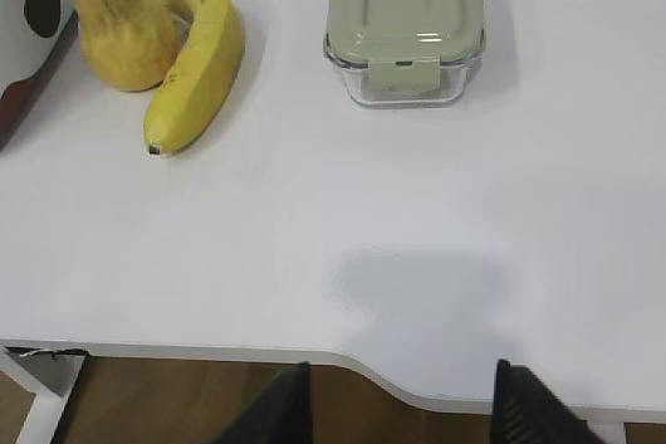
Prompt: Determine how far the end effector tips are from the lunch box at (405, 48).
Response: Approximately 32.0 cm

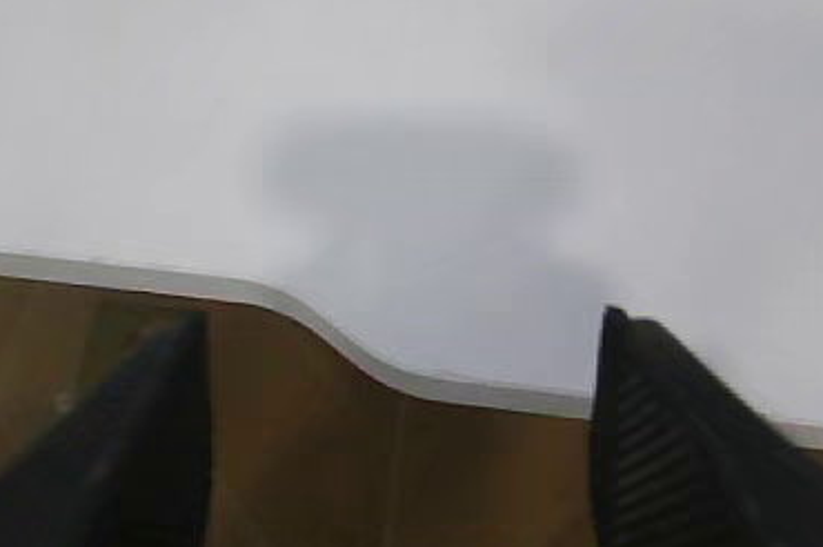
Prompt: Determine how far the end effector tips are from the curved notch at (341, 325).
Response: Approximately 21.6 cm

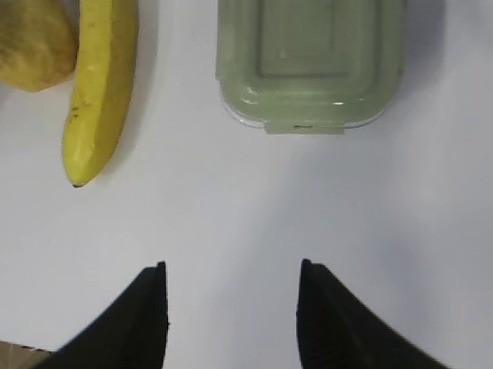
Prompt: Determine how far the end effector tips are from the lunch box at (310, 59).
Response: Approximately 16.8 cm

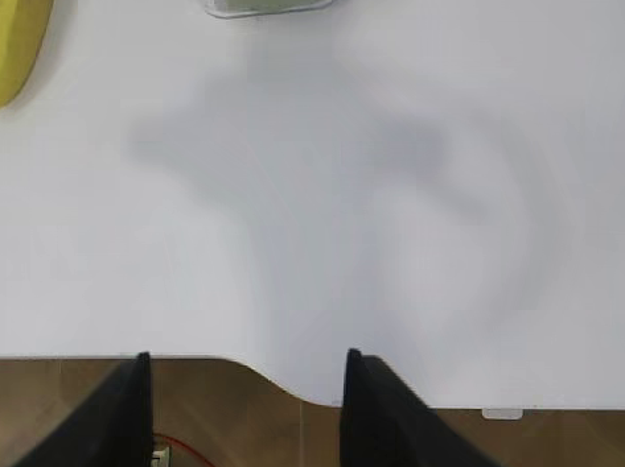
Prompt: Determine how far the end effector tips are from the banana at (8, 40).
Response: Approximately 30.6 cm

